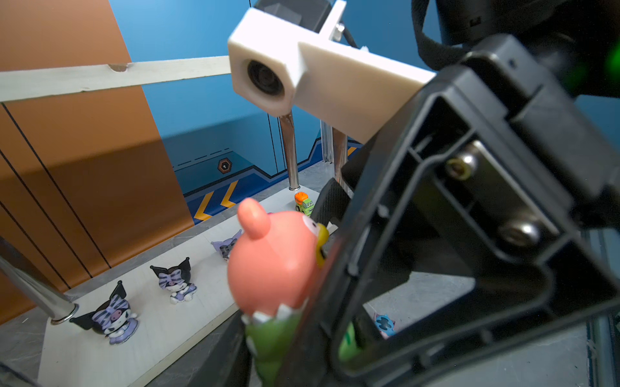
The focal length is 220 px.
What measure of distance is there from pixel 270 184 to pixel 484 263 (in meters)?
0.764

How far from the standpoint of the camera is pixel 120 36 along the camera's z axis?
1.432 ft

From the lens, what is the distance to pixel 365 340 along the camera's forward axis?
73mm

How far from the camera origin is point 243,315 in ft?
0.236

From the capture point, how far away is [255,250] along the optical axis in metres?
0.070

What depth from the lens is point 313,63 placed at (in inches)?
3.66

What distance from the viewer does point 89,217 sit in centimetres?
47.5

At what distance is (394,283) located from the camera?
12.0 centimetres

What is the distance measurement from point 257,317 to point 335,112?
0.088 m

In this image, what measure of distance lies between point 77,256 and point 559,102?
0.723 meters

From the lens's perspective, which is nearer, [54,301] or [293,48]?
[293,48]

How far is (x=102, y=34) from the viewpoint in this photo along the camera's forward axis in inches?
16.45

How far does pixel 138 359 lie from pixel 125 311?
2.16 inches

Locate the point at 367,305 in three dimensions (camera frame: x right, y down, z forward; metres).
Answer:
(0.106, 0.178, 0.355)

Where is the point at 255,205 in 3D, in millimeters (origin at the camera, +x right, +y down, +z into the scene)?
(-16, 5, 72)

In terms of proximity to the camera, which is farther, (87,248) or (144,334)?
(87,248)

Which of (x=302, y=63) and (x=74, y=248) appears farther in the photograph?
(x=74, y=248)

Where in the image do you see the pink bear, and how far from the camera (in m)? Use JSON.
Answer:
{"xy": [274, 261], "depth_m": 0.068}
